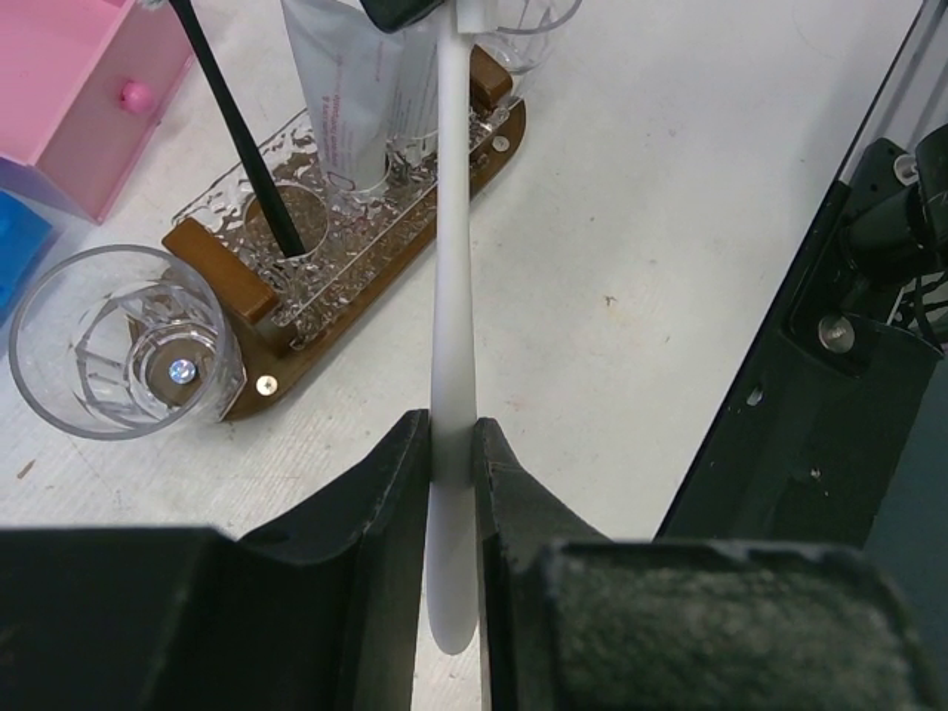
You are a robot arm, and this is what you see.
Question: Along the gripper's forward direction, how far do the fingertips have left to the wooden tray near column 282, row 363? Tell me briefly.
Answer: Around 12.8 cm forward.

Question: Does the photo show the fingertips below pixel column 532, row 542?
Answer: No.

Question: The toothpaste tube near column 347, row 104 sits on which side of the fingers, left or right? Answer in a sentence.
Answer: For the toothpaste tube near column 347, row 104, it's left.

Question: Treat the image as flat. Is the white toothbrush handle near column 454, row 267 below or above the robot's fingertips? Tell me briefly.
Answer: In the image, the white toothbrush handle near column 454, row 267 is above the robot's fingertips.

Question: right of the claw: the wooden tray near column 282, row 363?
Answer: No.

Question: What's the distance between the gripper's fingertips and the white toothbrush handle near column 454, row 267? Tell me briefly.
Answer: approx 4.1 cm

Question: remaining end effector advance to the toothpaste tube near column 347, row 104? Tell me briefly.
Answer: 14.9 cm or so.

